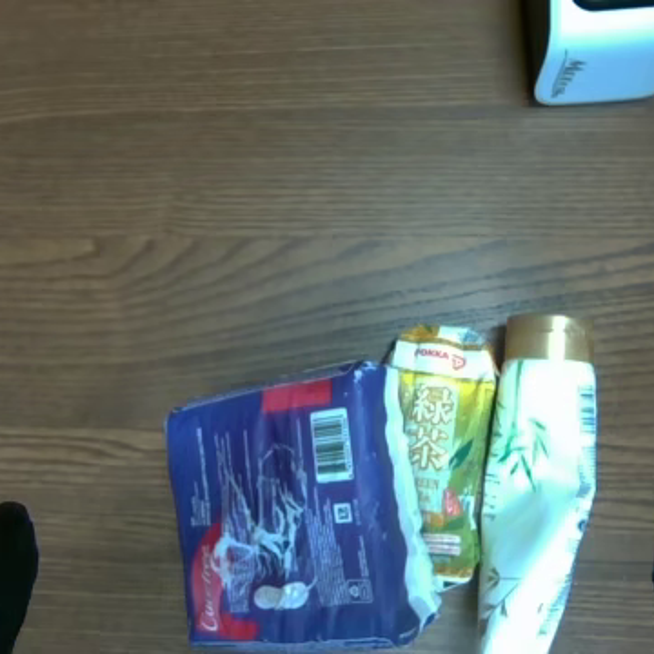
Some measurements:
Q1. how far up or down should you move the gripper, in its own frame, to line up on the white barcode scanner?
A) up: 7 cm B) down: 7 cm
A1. A)

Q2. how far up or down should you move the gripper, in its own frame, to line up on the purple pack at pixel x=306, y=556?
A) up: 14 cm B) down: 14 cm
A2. B)

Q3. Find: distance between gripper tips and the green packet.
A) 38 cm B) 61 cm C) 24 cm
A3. C)

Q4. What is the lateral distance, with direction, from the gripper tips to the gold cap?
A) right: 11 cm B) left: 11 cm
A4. A)

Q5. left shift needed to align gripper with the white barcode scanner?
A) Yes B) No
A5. B)

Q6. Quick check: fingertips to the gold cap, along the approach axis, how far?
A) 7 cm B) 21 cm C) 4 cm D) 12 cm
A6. B)

